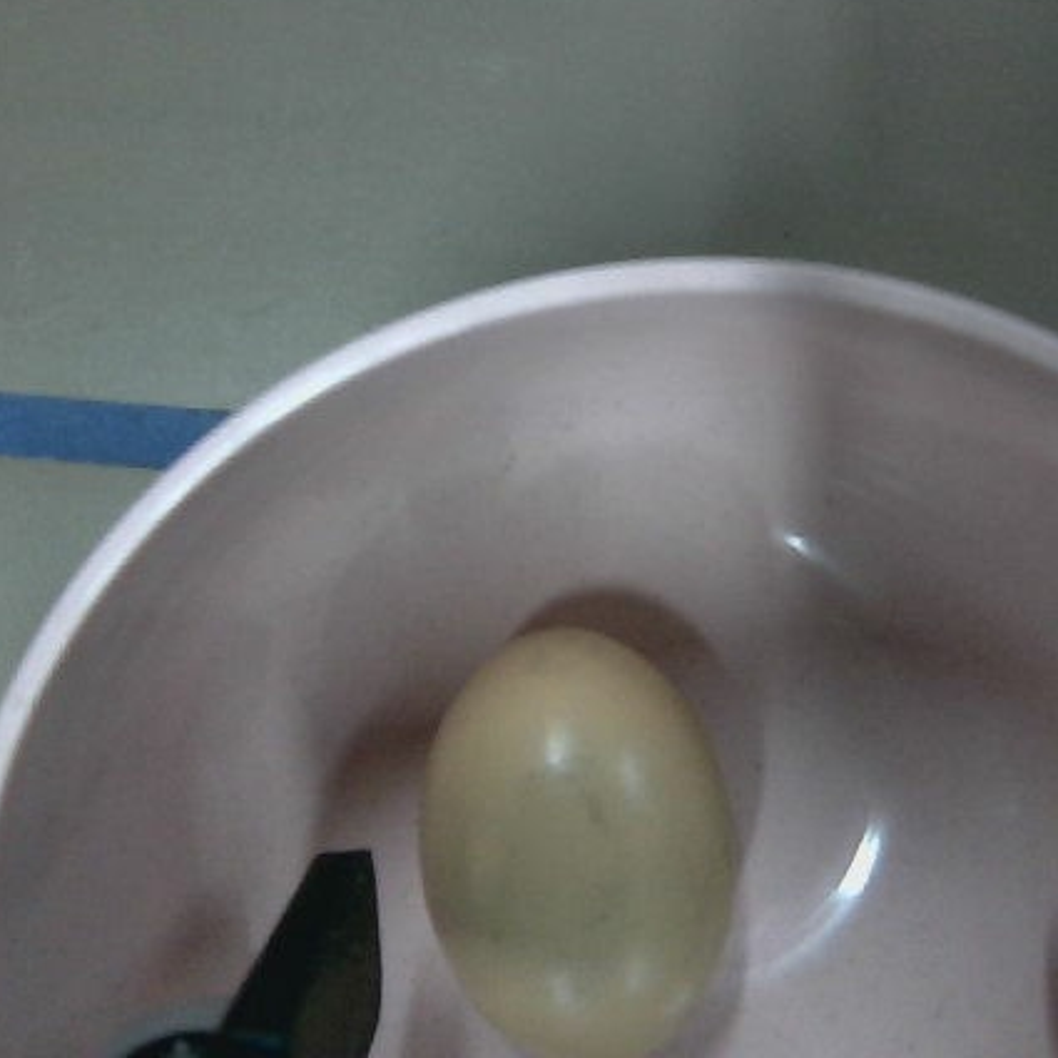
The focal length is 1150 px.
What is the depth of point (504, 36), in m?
0.17
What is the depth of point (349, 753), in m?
0.17
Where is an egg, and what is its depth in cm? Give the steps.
Pixel: (578, 832)
Edges: (421, 842), (735, 842)
Apparent size = 735 - 421 = 314 px
Actual size ≈ 4.1 cm
Depth = focal length · actual size / apparent size = 1150 · 4.1 / 314 = 15.0 cm
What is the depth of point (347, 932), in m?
0.13
